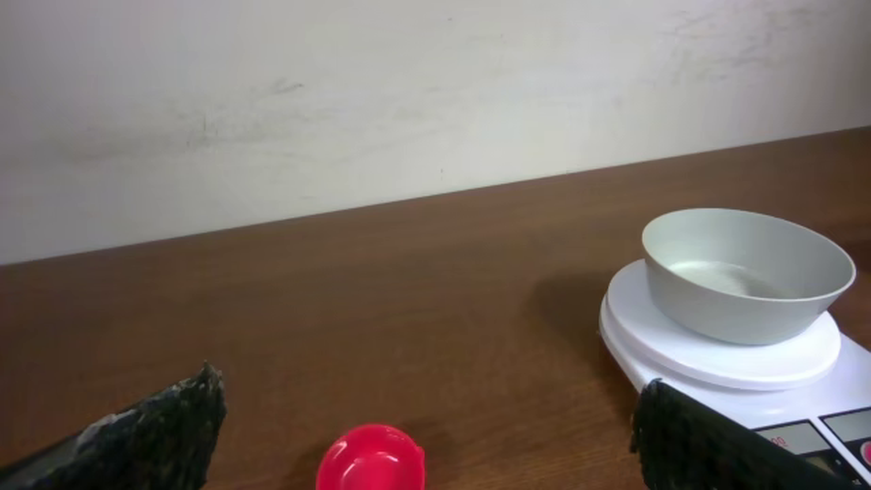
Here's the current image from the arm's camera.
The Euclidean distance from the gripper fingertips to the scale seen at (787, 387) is 27.7 cm.
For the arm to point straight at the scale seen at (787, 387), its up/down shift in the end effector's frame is 12.1 cm down.
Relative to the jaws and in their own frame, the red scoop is 3.6 cm to the left, 15.5 cm down and 10.6 cm forward.
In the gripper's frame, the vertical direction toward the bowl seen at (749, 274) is down.
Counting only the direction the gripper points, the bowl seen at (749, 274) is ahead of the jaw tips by 22.0 cm.
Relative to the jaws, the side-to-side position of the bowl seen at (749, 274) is 23.8 cm to the right.
